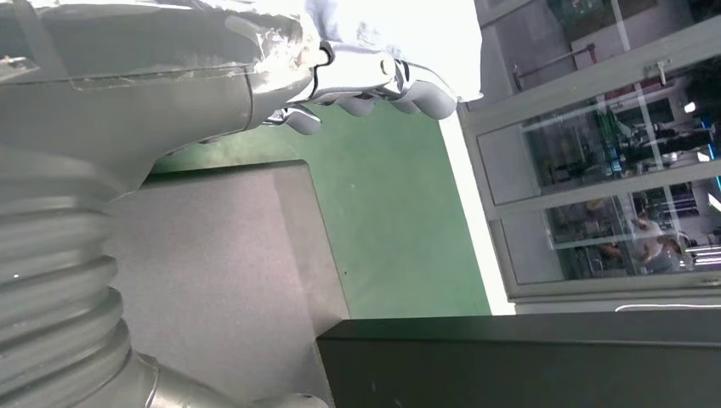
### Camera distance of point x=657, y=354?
About 15.5 cm.

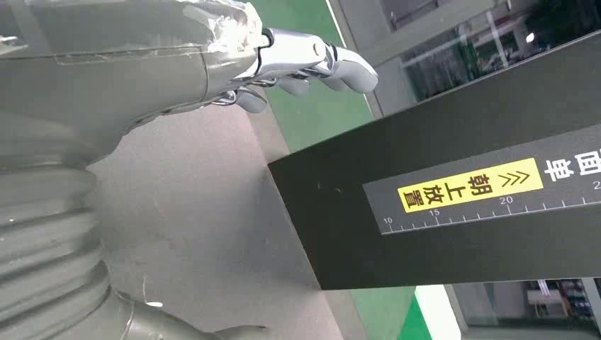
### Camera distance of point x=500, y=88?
About 18.7 cm.

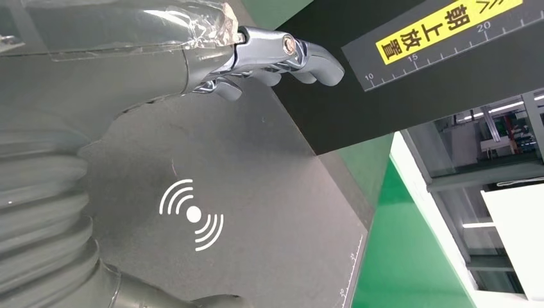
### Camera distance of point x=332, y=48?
About 24.7 cm.

